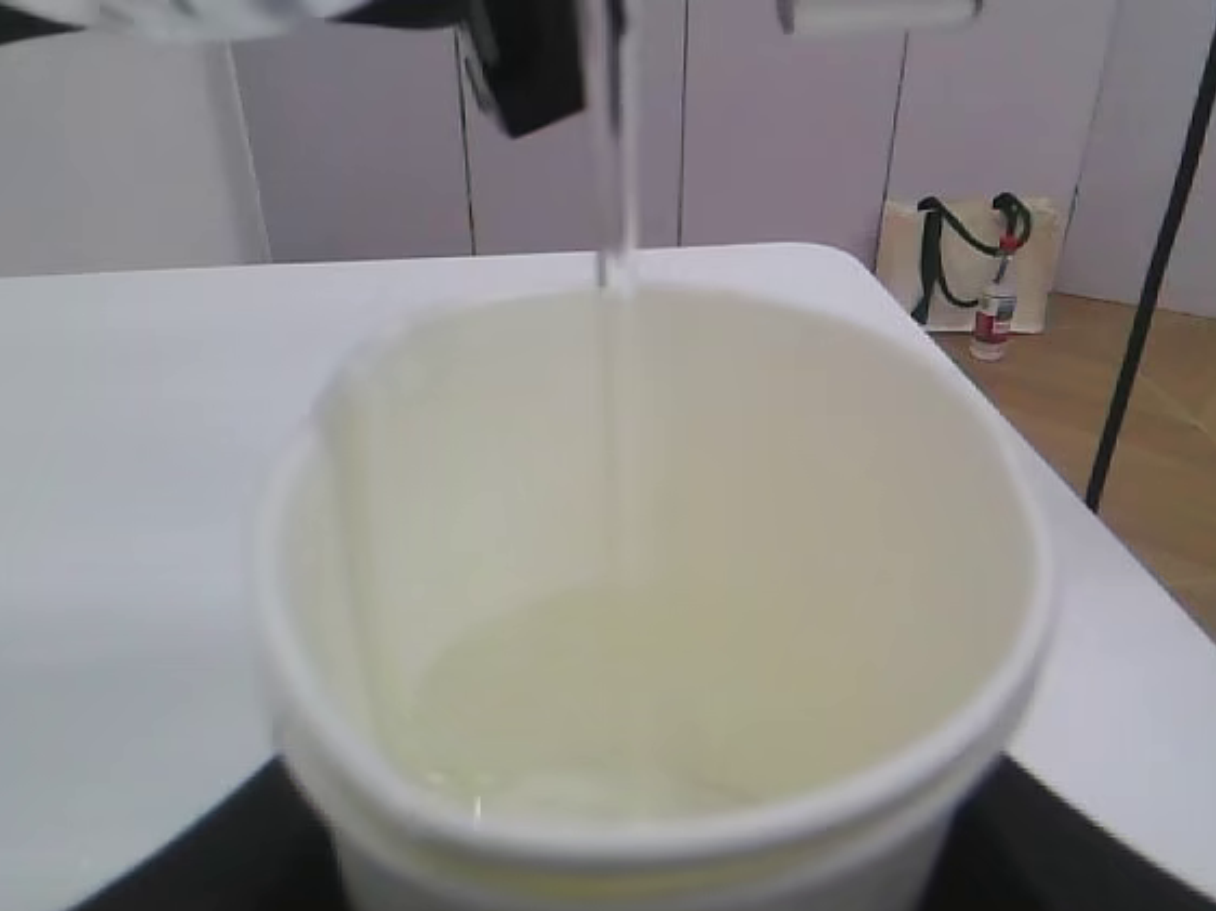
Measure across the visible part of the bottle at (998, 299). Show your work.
Actual size ≈ 26.7 cm
Endpoints: (983, 360), (1014, 237)
Size in the image = √((1014 - 983)² + (360 - 237)²) = 127 px
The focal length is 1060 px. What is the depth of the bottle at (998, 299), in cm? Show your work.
Depth = focal length · actual size / size in the image = 1060 · 26.7 / 127 = 222.9 cm
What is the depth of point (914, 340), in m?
0.417
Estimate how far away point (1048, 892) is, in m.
0.077
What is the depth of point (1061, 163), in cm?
218.1
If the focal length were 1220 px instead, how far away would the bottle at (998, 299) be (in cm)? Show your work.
Depth = focal length · actual size / size in the image = 1220 · 26.7 / 127 = 256.5 cm
